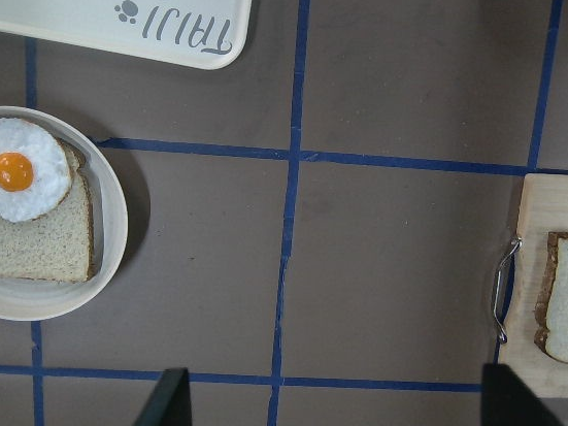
(1) To move the plate near (2, 298) farther from the middle of the picture, which way would it have to go, right or left? Format: JSON
Solution: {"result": "left"}
(2) Which side should I shove the plate near (2, 298) from, right or left, so it slides out of the frame across the more distant side edge? Format: JSON
Solution: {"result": "left"}
